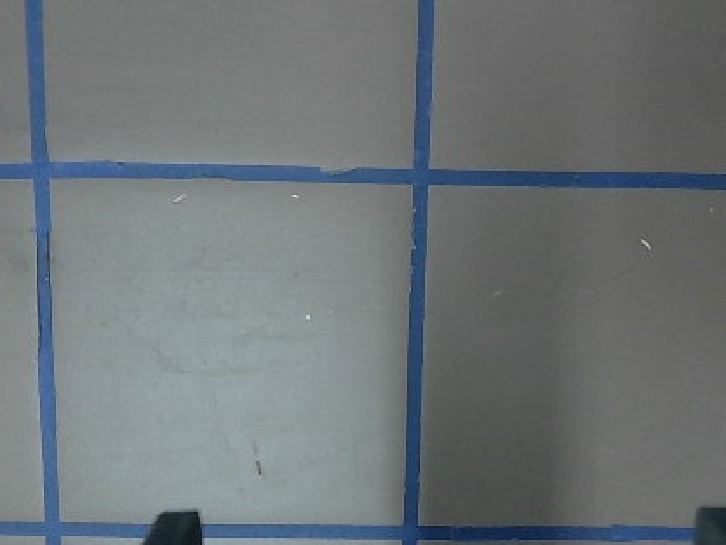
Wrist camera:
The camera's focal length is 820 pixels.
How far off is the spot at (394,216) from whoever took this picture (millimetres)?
524mm
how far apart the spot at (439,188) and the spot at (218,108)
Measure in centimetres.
14.7cm
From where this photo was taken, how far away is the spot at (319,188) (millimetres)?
523mm
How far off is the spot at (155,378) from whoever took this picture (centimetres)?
53.3cm
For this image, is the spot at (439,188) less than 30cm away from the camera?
Nope
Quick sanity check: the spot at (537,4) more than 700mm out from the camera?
Nope
